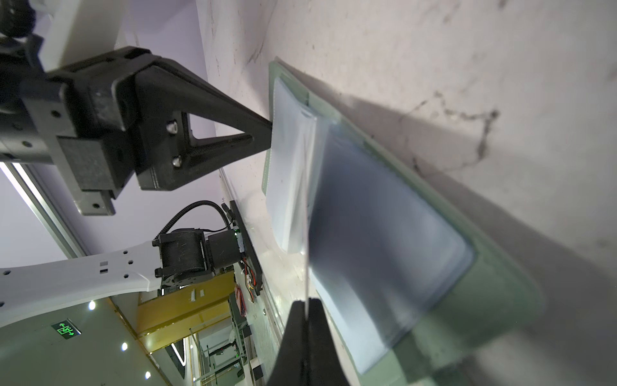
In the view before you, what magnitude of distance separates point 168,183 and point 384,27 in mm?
140

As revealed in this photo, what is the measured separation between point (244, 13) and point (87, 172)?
159 mm

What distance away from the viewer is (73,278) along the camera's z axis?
279 millimetres

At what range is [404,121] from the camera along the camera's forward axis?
0.066 meters

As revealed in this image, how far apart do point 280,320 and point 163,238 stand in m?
0.221

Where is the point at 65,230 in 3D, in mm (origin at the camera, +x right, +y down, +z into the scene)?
(-620, 102, 560)

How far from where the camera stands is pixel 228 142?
159 mm

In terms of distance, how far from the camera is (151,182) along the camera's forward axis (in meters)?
0.135

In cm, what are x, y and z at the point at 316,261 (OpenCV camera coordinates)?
(0.7, 3.8, 12.0)

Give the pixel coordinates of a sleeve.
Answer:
[384,217]

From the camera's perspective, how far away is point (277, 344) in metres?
0.337

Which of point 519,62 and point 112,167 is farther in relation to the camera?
point 112,167

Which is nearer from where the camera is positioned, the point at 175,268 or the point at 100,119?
the point at 100,119

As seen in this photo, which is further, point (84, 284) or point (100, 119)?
point (84, 284)

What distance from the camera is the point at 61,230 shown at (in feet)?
1.831

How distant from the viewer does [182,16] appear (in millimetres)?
455

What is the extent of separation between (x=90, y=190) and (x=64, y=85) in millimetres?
45

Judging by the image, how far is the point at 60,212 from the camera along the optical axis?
55.5 centimetres
